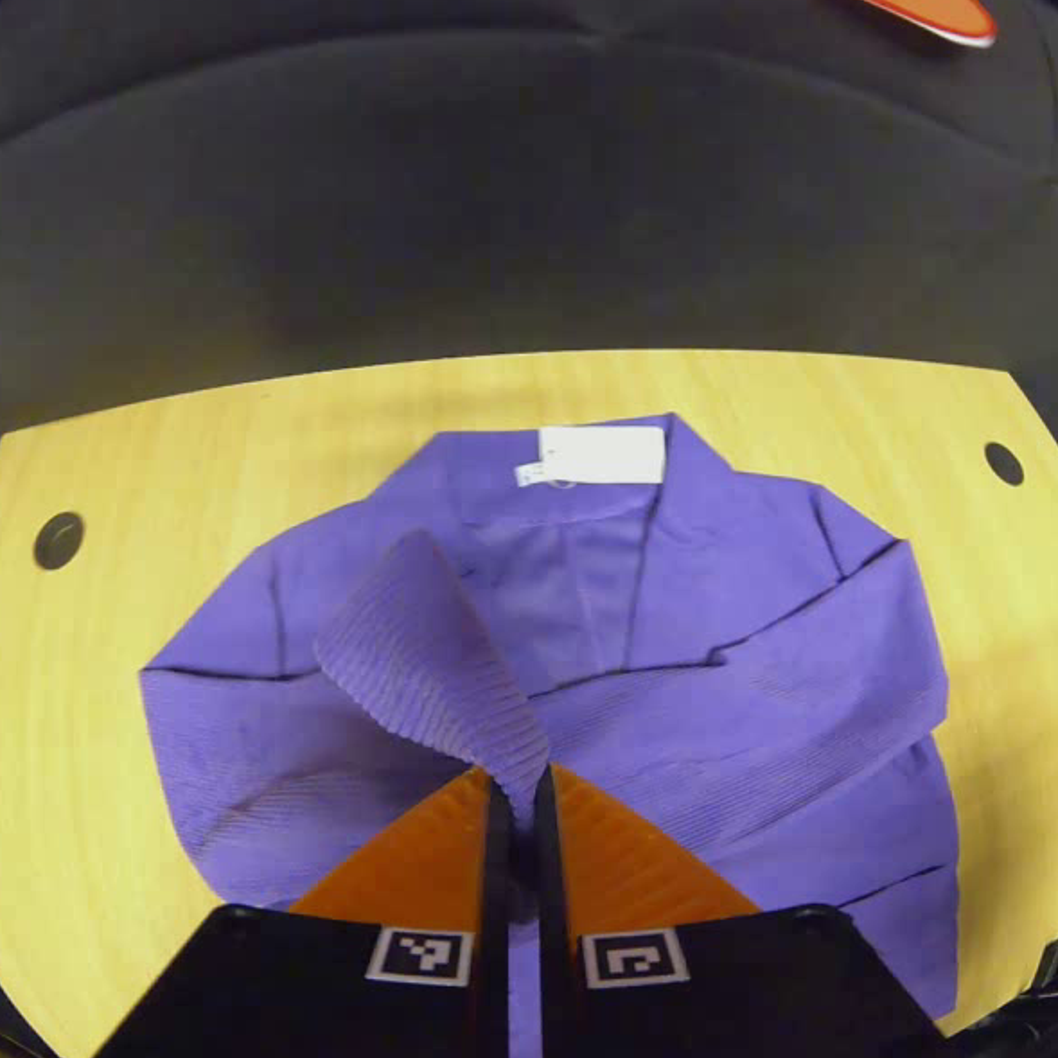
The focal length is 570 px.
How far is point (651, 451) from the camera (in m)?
0.393
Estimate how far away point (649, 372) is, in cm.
45.9
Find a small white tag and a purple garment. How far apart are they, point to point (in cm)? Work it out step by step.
Small white tag: pixel (586, 453), depth ≈ 39.4 cm
Purple garment: pixel (667, 636), depth ≈ 33.1 cm
Offset in the image plane ≈ 14.0 cm
Depth offset = 39.4 - 33.1 = 6.3 cm
Straight-line distance = sqrt(offset in the image plane^2 + depth offset^2) = sqrt(14.0^2 + 6.3^2) = 15.4 cm
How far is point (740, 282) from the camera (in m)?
0.355
